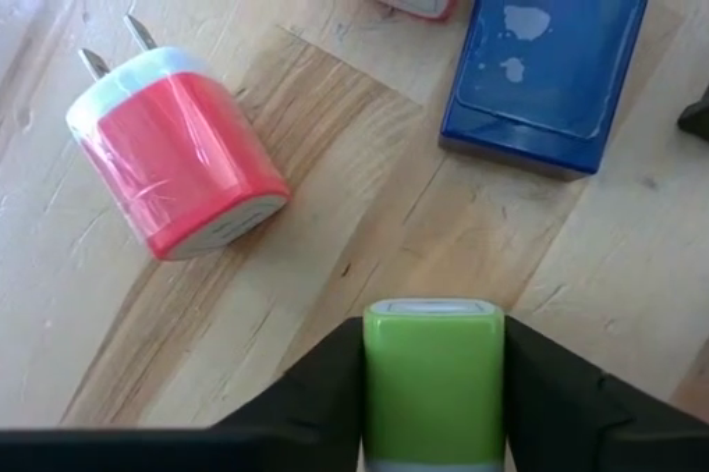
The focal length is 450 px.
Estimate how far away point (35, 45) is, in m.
0.113
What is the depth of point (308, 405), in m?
0.063
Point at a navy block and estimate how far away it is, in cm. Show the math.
Pixel: (552, 70)
Endpoints: (461, 51), (620, 94)
Apparent size = sqrt((620 - 461)**2 + (94 - 51)**2) = 165 px
Actual size ~ 3.3 cm
Distance = focal length * actual size / apparent size = 450 * 3.3 / 165 = 9.0 cm
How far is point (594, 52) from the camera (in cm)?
8.7
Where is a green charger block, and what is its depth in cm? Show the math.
Pixel: (432, 390)
Endpoints: (365, 397), (503, 397)
Apparent size = 503 - 365 = 138 px
Actual size ~ 2.5 cm
Distance = focal length * actual size / apparent size = 450 * 2.5 / 138 = 8.2 cm
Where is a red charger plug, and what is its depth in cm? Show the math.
Pixel: (180, 153)
Endpoints: (103, 176), (230, 95)
Apparent size = sqrt((230 - 103)**2 + (176 - 95)**2) = 151 px
Actual size ~ 2.9 cm
Distance = focal length * actual size / apparent size = 450 * 2.9 / 151 = 8.6 cm
